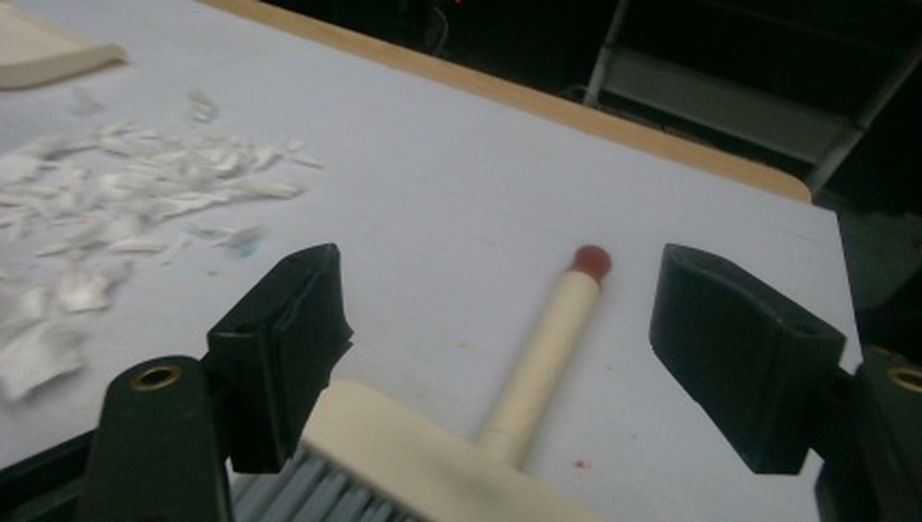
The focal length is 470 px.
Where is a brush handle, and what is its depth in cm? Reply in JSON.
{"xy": [507, 431], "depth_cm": 19.7}
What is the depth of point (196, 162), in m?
0.310
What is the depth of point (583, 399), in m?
0.224
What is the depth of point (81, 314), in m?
0.218
